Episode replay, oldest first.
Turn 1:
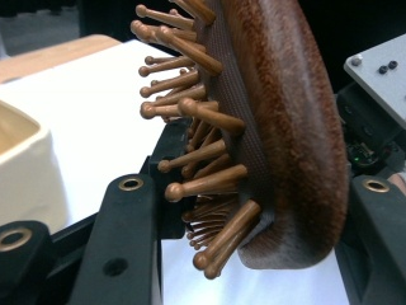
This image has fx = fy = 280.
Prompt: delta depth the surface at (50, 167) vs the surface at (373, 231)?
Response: about 0.136 m

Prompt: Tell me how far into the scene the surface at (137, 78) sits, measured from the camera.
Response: about 0.467 m

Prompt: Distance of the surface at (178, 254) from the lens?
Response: about 0.256 m

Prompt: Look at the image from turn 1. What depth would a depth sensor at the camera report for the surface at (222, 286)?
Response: about 0.241 m

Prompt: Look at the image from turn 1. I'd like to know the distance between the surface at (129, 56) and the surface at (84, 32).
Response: about 1.047 m

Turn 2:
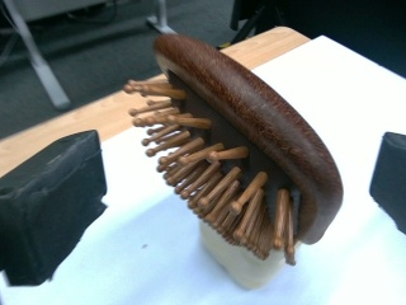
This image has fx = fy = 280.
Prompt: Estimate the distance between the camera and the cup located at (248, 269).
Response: about 0.213 m

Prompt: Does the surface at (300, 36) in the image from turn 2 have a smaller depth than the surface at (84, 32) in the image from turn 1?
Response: yes

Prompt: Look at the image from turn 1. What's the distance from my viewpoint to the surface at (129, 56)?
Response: about 0.515 m

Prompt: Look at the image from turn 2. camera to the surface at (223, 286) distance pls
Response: about 0.250 m

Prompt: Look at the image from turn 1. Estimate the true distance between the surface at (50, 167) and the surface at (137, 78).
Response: about 0.300 m

